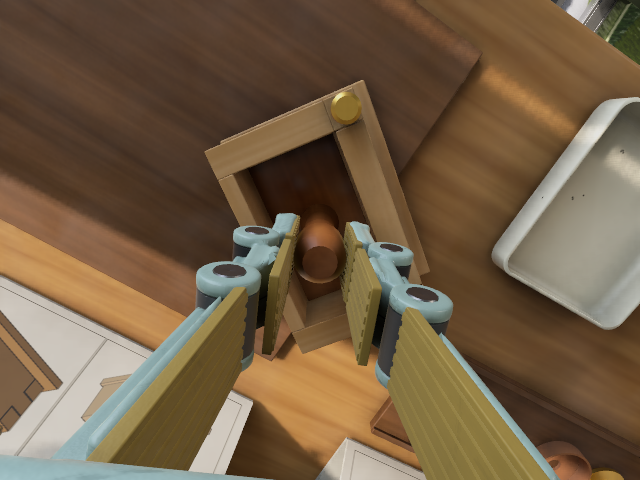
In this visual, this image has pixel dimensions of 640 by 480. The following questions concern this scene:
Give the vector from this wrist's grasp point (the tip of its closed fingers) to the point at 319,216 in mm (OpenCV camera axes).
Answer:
(0, -25, 47)

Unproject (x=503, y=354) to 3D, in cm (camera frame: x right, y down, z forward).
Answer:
(17.0, 10.6, 35.2)

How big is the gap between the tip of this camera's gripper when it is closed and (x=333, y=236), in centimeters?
1.4

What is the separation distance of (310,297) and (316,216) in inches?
2.82

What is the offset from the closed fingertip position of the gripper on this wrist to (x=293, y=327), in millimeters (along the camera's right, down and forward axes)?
(-18, 49, 52)

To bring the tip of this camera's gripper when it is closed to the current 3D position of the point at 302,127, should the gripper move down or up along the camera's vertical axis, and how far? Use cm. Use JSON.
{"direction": "up", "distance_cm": 7.4}

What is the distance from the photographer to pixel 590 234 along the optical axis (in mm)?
314

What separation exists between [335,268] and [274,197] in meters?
0.094

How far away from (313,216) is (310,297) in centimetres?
7.0

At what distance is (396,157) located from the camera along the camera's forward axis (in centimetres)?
28.9

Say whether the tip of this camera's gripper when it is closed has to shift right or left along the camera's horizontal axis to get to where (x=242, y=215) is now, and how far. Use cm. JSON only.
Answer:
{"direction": "left", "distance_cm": 4.7}

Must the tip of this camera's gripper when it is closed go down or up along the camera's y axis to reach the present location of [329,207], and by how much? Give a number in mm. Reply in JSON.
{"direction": "up", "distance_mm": 33}

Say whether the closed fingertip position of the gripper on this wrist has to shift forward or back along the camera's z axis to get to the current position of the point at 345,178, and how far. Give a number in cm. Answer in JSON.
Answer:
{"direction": "forward", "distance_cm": 6.2}

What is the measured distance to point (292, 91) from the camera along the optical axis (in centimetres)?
27.5

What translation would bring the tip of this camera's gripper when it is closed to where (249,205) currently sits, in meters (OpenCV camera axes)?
(-0.043, -0.031, 0.032)

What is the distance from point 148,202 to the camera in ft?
0.977

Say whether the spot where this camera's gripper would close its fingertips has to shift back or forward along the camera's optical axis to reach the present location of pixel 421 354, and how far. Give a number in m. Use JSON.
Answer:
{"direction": "back", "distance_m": 0.094}

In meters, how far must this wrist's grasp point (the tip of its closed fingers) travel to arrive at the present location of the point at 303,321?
0.071

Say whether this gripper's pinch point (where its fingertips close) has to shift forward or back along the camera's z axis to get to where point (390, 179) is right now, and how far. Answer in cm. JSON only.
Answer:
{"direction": "forward", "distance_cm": 8.4}

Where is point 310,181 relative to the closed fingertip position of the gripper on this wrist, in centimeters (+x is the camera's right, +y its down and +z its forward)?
(-0.6, -5.0, 6.3)
